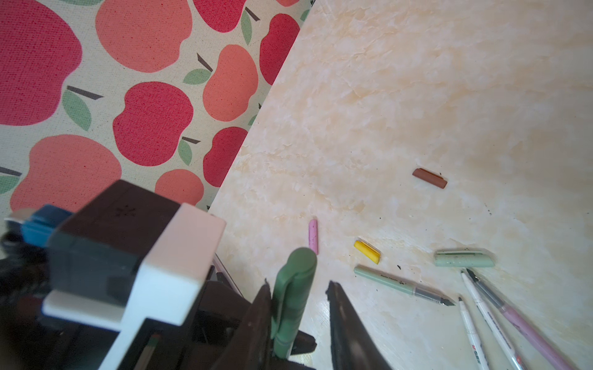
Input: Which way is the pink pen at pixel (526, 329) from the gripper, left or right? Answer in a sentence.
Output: Relative to the gripper, the pink pen at pixel (526, 329) is on the right.
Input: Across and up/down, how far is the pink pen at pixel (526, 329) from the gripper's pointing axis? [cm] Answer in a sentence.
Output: It's 22.8 cm to the right and 13.5 cm down in the gripper's frame.
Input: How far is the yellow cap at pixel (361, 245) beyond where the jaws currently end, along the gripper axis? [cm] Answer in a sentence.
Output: Depth-wise, along the approach, the yellow cap at pixel (361, 245) lies in front of the fingers by 17.6 cm.
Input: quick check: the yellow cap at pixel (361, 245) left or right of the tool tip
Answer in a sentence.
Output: For alignment with the yellow cap at pixel (361, 245), the direction of travel is right.
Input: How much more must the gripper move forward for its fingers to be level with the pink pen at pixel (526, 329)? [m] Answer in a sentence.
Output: Depth-wise, along the approach, the pink pen at pixel (526, 329) lies in front of the fingers by 0.056 m.
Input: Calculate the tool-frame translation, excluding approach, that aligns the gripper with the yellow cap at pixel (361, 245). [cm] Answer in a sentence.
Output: Move the gripper 9.8 cm to the right and 14.5 cm down.
